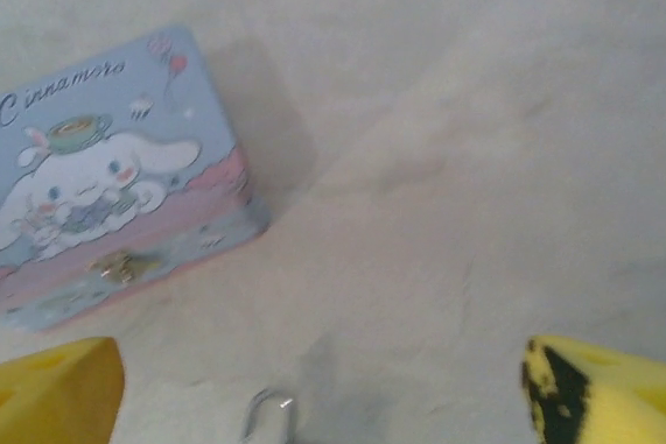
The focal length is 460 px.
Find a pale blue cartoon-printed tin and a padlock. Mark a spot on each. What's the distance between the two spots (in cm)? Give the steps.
Pale blue cartoon-printed tin: at (100, 160), depth ≈ 25.0 cm
Padlock: at (285, 399), depth ≈ 26.1 cm
Gap across the image ≈ 16.9 cm
Depth gap = 26.1 − 25.0 = 1.1 cm
Total distance = √(gap across the image² + depth gap²) = √(16.9² + 1.1²) = 16.9 cm
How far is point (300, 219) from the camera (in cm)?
30.5
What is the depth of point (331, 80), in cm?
34.9
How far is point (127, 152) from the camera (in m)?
0.251
